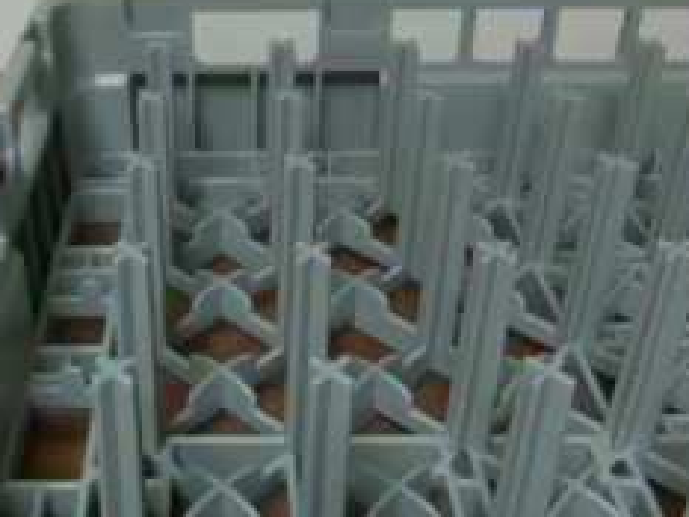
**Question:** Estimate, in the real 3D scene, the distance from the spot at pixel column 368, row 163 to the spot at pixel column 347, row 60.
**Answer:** 5.2cm

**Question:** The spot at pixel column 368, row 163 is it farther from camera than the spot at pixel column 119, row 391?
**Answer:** yep

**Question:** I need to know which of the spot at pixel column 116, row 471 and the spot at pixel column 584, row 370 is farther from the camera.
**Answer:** the spot at pixel column 584, row 370

